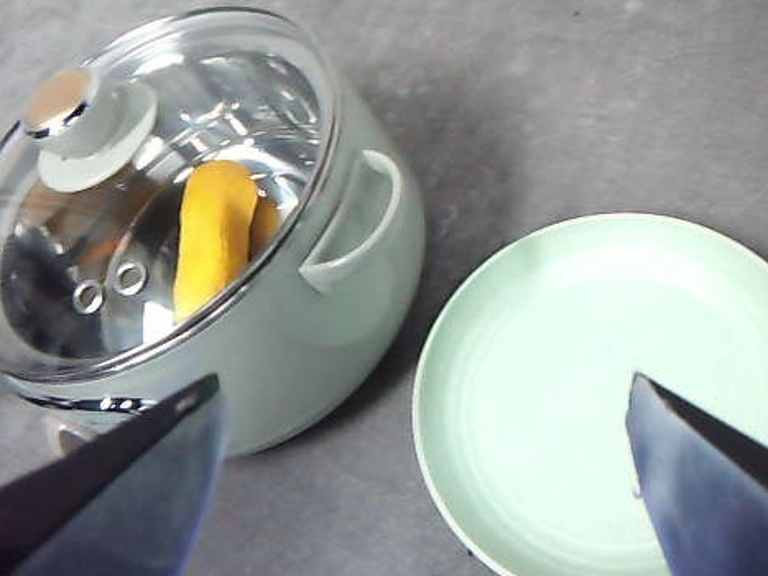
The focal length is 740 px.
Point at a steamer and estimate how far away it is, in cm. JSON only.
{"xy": [300, 300], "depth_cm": 35.3}
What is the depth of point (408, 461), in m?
0.406
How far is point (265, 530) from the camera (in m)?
0.416
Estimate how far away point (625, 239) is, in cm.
40.6
